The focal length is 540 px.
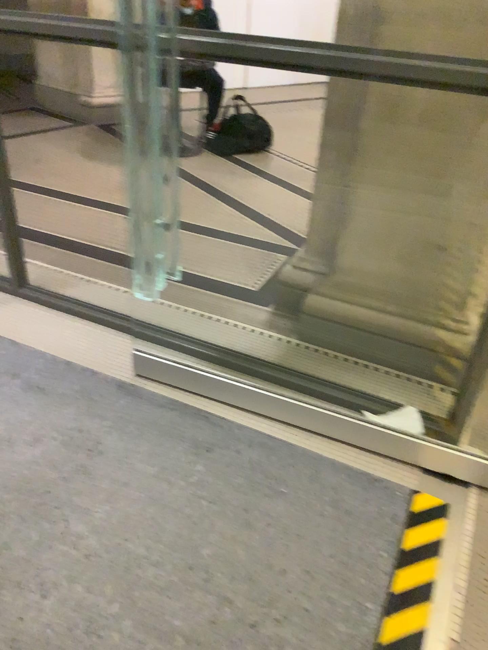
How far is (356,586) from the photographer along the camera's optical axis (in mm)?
1403

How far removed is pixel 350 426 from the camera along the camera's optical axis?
5.91 feet

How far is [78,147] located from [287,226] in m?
2.24

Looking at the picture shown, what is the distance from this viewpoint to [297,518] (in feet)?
5.16

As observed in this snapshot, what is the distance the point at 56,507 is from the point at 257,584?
61 cm

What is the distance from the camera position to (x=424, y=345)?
2.14 meters

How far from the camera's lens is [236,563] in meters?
1.44

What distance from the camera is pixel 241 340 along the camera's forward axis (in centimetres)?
232

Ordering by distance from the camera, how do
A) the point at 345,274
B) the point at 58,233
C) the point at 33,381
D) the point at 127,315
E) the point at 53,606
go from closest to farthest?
the point at 53,606 < the point at 33,381 < the point at 345,274 < the point at 127,315 < the point at 58,233

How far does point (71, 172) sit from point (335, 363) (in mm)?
2784

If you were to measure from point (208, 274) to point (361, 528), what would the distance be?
1677 millimetres

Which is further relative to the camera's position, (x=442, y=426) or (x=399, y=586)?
(x=442, y=426)

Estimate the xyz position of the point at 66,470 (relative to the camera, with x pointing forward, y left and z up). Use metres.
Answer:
(1.66, 0.55, -0.47)

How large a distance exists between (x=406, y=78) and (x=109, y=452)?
140cm

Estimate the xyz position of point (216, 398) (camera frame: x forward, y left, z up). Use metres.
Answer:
(1.94, 0.10, -0.29)

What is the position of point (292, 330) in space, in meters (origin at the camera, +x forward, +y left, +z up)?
(2.40, -0.22, -0.05)

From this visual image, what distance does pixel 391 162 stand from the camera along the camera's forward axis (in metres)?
1.93

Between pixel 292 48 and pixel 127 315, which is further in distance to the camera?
pixel 127 315

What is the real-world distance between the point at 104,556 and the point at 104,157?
3662mm

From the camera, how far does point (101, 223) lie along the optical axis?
333 cm

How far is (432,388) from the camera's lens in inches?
84.5

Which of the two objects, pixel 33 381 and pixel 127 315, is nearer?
pixel 33 381

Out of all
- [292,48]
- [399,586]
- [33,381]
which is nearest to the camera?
[399,586]
